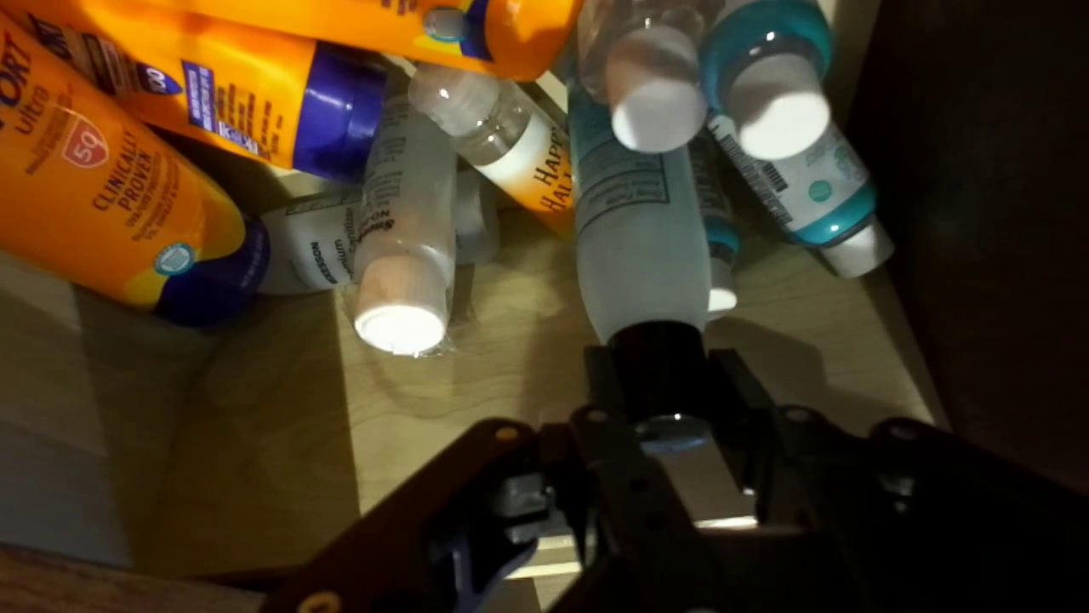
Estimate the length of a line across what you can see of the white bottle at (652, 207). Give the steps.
Actual span ≈ 3.5 cm
Edge pixels: (575, 212), (699, 205)
Span in pixels = sqrt((699 - 575)^2 + (212 - 205)^2) = 124 px
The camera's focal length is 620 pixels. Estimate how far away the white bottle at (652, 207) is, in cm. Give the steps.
Depth = focal length * actual span / span in pixels = 620 * 3.5 / 124 = 17.5 cm
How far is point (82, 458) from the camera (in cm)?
22.4
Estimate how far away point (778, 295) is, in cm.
24.7
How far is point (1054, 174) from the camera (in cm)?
15.1
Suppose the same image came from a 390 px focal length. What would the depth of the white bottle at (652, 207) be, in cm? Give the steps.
Depth = focal length * actual span / span in pixels = 390 * 3.5 / 124 = 11.0 cm
